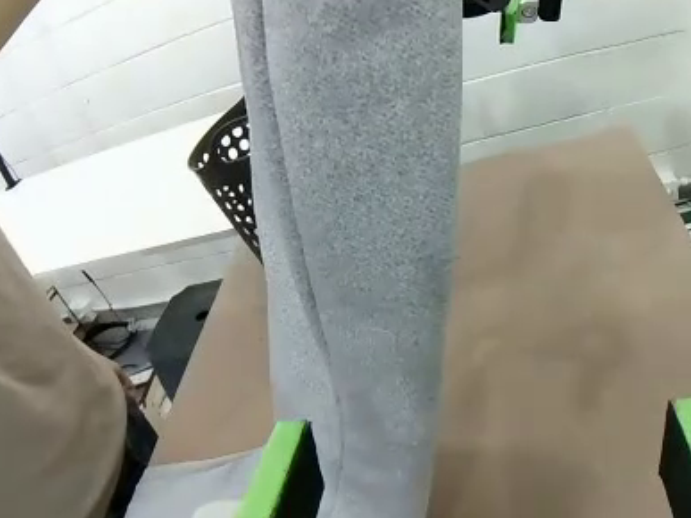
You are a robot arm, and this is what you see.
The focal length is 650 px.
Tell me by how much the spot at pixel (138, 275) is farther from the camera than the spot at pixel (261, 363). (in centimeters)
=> about 172 cm
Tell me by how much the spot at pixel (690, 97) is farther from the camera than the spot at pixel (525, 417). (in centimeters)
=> about 113 cm
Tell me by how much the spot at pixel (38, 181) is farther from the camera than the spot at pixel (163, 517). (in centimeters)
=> about 109 cm
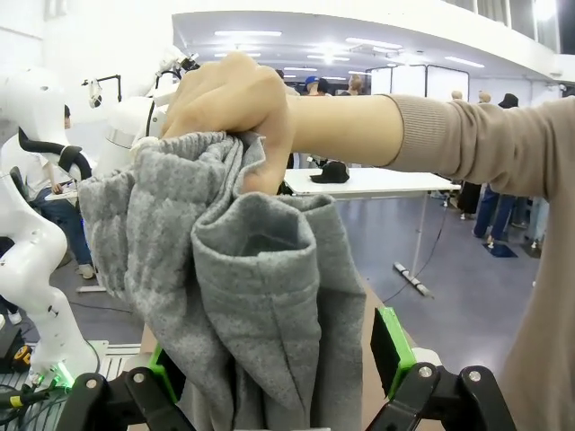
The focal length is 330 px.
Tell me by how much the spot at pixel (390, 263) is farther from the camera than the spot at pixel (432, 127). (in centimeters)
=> about 246 cm
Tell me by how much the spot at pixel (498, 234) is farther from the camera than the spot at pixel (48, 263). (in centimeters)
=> about 237 cm
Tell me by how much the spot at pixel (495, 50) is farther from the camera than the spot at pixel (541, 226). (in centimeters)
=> about 116 cm
